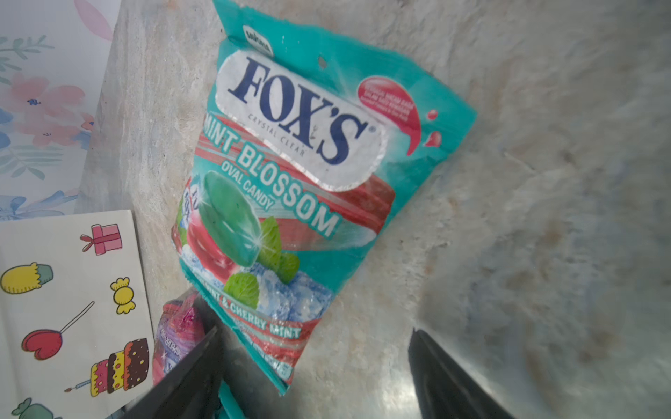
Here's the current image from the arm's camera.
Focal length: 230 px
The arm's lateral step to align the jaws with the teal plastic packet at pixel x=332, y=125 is 0.4 cm to the right.
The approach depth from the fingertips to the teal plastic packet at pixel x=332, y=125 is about 3.5 cm.
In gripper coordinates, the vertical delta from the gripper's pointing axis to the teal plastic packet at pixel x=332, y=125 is 7.4 cm up.
